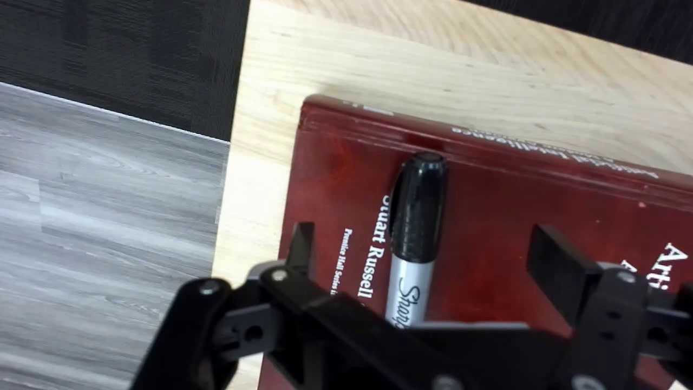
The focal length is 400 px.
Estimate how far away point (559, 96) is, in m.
0.214
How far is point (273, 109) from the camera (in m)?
0.225
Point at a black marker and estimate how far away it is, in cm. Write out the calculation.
Pixel: (422, 180)
Edges: (391, 236), (438, 243)
Size in pixels = √((438 − 391)² + (243 − 236)²) = 48 px
Actual size ≈ 2.2 cm
Depth = focal length × actual size / size in pixels = 400 × 2.2 / 48 = 18.3 cm
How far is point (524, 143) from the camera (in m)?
0.203
